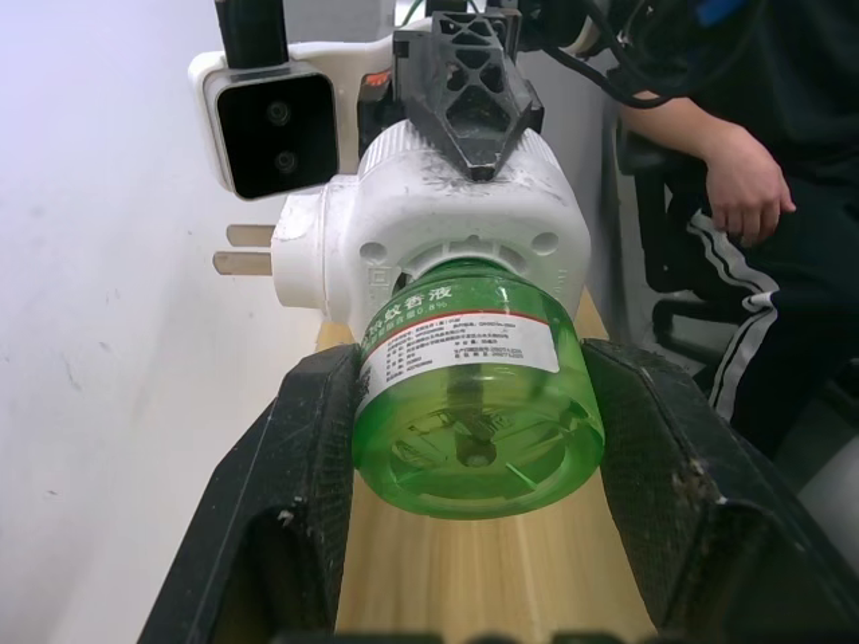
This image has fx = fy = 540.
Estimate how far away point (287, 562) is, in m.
0.06
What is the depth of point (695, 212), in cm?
86.9
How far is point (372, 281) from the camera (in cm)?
11.0
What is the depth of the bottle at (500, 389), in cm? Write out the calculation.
Actual span ≈ 3.4 cm
Edge pixels: (360, 389), (592, 389)
Span in the image = 592 - 360 = 232 px
Distance = focal length * actual span / span in the image = 540 * 3.4 / 232 = 7.9 cm
